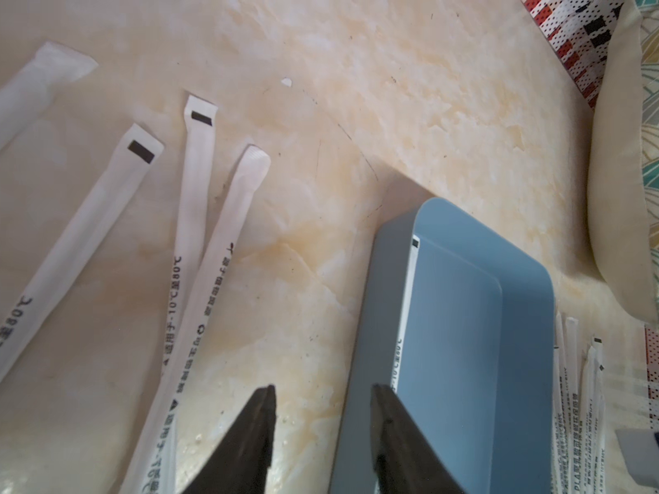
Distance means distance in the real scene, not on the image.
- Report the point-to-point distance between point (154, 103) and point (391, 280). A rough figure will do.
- 15 centimeters.
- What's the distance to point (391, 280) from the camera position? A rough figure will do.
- 17 centimeters.
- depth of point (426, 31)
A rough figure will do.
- 25 centimeters.
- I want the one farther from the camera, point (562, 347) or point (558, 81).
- Point (558, 81).
